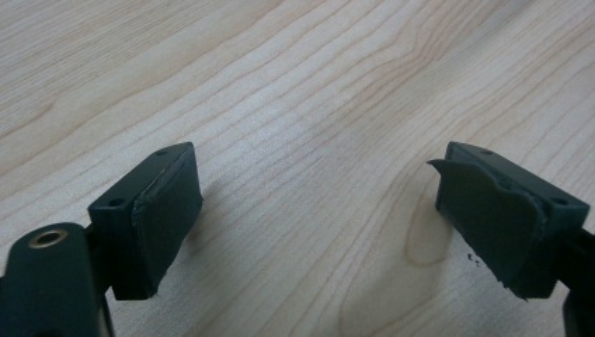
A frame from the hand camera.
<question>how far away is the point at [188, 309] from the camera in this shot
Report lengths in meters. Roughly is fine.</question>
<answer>approximately 0.09 m</answer>
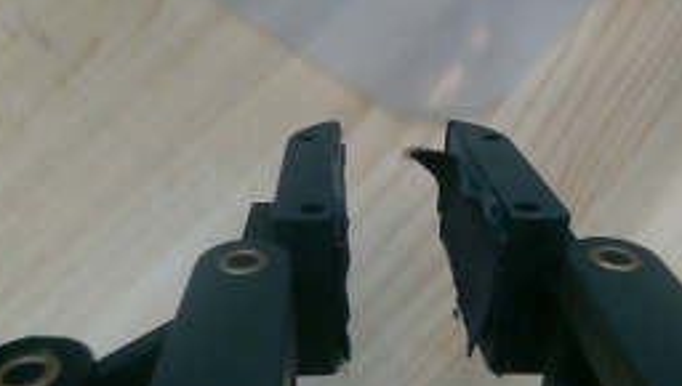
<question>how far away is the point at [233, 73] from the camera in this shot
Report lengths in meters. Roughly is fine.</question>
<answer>approximately 0.21 m</answer>
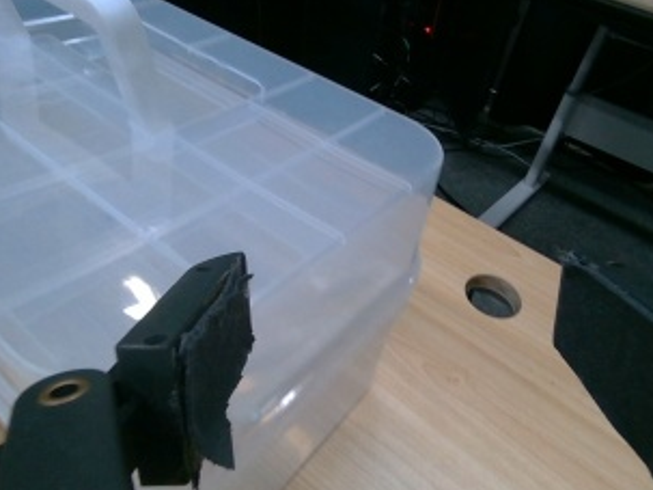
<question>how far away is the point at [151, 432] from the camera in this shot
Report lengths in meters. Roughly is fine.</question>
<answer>approximately 0.07 m</answer>
